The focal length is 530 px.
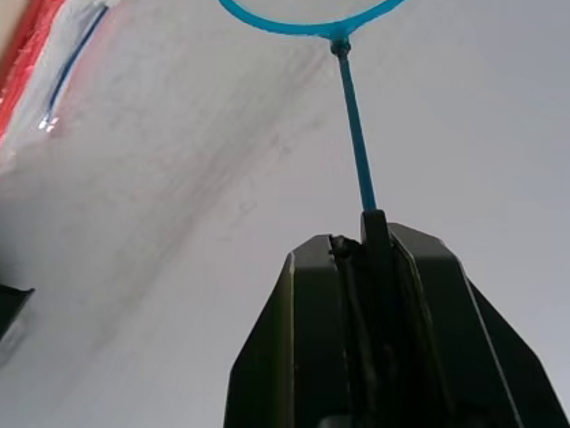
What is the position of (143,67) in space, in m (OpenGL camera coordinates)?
(-0.151, 0.156, -0.574)

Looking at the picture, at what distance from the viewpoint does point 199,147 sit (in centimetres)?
63.3

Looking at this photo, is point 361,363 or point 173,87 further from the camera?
point 173,87

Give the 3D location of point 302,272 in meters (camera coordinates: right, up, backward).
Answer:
(0.002, -0.008, -0.075)

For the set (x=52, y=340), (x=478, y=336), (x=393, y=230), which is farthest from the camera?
(x=52, y=340)

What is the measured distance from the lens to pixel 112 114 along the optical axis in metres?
0.613

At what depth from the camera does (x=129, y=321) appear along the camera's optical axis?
0.782 m

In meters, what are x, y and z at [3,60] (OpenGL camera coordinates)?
(-0.211, 0.115, -0.402)

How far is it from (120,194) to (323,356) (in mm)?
663

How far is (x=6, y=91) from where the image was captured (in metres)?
0.429

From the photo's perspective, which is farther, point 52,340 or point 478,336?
point 52,340

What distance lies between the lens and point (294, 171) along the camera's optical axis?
62.9 centimetres

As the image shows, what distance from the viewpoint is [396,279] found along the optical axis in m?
0.077

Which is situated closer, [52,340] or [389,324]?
[389,324]

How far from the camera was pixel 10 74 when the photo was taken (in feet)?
1.378

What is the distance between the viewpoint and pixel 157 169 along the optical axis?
0.656 meters

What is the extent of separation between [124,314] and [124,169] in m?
0.239

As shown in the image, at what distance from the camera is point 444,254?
3.05 inches

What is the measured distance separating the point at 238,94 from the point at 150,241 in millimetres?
246

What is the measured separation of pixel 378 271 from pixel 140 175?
2.039 ft

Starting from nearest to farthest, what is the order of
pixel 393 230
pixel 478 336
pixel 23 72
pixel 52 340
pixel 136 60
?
pixel 478 336
pixel 393 230
pixel 23 72
pixel 136 60
pixel 52 340

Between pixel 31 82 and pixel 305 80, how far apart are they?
267 millimetres

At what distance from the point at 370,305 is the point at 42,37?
40.1 centimetres
